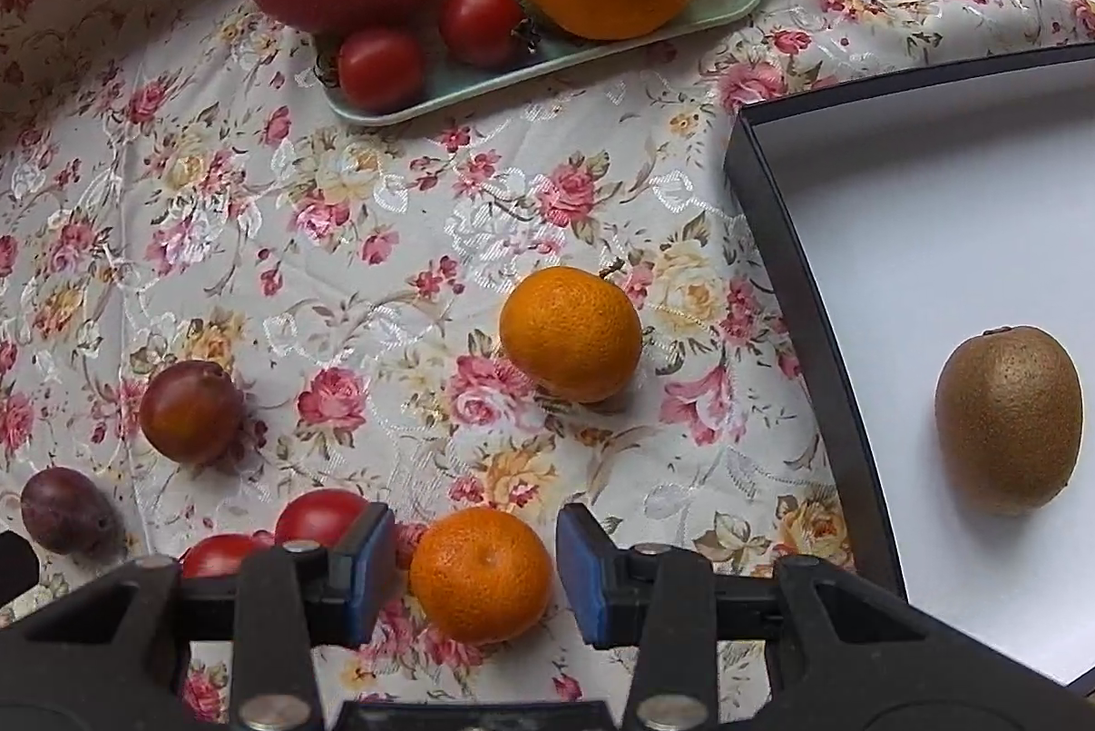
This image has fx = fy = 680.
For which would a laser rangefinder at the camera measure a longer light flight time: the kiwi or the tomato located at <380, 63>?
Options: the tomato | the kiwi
the tomato

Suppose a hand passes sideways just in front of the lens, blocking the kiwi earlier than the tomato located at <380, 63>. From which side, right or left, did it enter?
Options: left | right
right

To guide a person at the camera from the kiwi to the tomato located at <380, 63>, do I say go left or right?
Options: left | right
left

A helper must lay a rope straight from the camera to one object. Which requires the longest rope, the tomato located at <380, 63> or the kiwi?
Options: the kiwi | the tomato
the tomato

